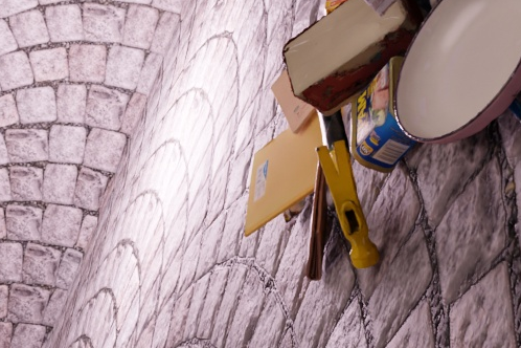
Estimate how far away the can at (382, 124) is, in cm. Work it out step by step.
Endpoints: (376, 75), (391, 171)
Actual size ≈ 10.5 cm
Size in pixels = √((391 - 376)² + (171 - 75)²) = 97 px
Focal length ≈ 960 px
Distance = focal length · actual size / size in pixels = 960 · 10.5 / 97 = 103.9 cm
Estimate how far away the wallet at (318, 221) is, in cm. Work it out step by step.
Endpoints: (322, 169), (309, 279)
Actual size ≈ 13.2 cm
Size in pixels = √((322 - 309)² + (279 - 169)²) = 111 px
Distance = focal length · actual size / size in pixels = 960 · 13.2 / 111 = 114.2 cm
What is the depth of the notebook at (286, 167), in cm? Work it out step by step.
Endpoints: (322, 115), (244, 234)
Actual size ≈ 19.2 cm
Size in pixels = √((322 - 244)² + (234 - 115)²) = 142 px
Distance = focal length · actual size / size in pixels = 960 · 19.2 / 142 = 129.8 cm
